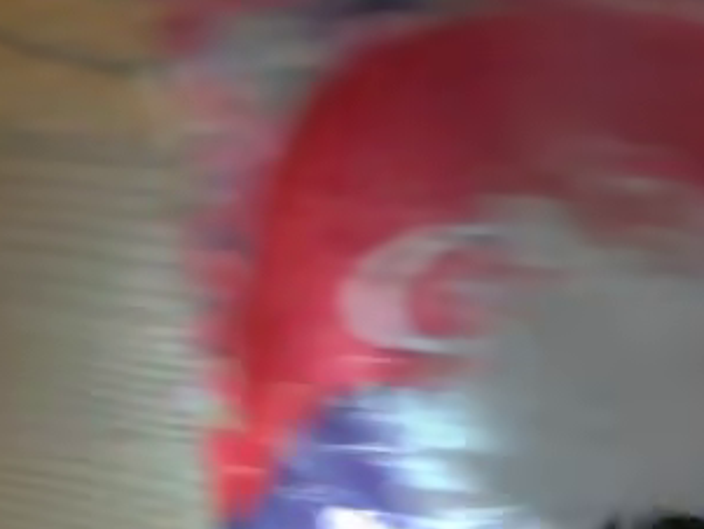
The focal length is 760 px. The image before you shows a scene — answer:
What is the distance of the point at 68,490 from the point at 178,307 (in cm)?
6.2

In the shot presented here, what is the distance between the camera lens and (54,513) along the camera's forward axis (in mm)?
187

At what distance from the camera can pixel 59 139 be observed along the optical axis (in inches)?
5.98

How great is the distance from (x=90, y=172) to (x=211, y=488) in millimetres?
80

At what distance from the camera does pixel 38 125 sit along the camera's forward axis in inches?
5.96

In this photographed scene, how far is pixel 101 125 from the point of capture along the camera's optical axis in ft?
0.492

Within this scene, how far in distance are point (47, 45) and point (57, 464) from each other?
102 millimetres

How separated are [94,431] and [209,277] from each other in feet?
0.172

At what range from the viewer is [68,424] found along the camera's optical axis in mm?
177

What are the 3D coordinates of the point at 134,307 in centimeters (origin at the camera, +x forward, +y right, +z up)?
(16.4, -4.8, -1.0)

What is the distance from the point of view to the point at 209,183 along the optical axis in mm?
152

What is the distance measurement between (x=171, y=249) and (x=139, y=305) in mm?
16

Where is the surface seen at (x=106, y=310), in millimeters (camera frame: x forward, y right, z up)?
(165, -55, -10)

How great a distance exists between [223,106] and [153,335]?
0.055 meters

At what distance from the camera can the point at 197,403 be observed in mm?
170

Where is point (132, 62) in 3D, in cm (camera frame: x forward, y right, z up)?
(14.5, -4.3, 4.0)

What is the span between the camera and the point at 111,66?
0.146 meters

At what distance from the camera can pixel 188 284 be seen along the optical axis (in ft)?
0.527
